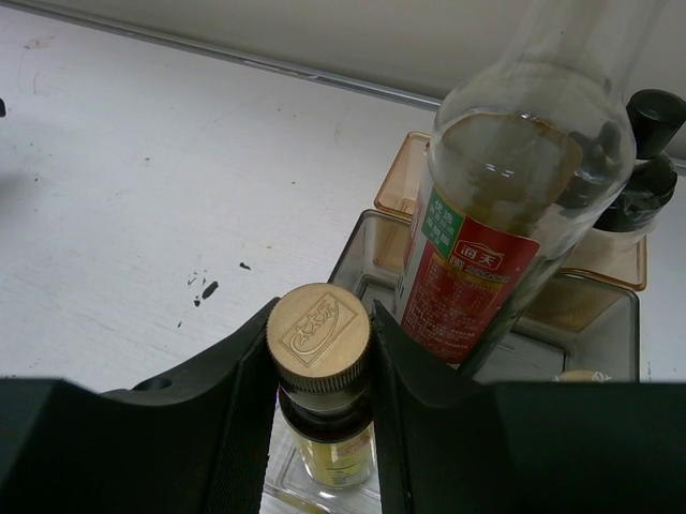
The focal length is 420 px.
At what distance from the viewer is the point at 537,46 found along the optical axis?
113 mm

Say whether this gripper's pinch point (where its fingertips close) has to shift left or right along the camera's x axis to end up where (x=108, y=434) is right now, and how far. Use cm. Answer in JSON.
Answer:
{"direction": "left", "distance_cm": 1.7}

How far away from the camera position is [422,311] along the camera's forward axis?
0.19m

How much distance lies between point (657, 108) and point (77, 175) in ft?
1.35

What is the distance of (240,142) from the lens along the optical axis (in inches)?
15.30

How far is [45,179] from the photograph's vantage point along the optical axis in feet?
1.18

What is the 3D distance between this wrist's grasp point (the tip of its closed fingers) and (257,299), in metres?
0.15

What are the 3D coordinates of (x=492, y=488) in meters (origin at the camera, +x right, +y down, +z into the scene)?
(0.012, 0.018, 0.033)

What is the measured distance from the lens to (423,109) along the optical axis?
42.4 centimetres

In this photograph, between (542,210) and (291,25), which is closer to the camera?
(542,210)

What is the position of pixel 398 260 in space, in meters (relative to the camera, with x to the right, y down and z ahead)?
(0.037, -0.002, 0.287)

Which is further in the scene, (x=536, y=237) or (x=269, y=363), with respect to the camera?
(x=536, y=237)

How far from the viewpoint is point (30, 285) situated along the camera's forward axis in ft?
0.98

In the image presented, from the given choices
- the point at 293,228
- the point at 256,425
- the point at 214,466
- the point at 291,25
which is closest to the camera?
the point at 214,466

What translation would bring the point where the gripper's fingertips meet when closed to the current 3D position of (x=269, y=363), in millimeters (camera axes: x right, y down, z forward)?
(-13, 9, -40)

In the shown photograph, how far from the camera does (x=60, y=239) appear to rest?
322mm

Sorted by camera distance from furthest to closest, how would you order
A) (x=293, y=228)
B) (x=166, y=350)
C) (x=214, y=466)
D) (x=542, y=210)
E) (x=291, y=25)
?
(x=291, y=25)
(x=293, y=228)
(x=166, y=350)
(x=542, y=210)
(x=214, y=466)

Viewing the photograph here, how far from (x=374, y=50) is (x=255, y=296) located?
1.030ft

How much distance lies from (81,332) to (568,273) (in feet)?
1.02

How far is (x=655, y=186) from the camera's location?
206 mm

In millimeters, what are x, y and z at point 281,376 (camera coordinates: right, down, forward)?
(-16, 30, 110)

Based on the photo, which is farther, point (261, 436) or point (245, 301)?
point (245, 301)

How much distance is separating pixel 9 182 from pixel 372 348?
0.39 meters

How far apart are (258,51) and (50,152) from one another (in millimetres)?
262

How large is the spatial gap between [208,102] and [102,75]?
0.435 ft

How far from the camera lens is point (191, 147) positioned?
385 mm

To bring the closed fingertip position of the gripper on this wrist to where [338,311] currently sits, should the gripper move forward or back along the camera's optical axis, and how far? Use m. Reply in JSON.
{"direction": "back", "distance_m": 0.037}
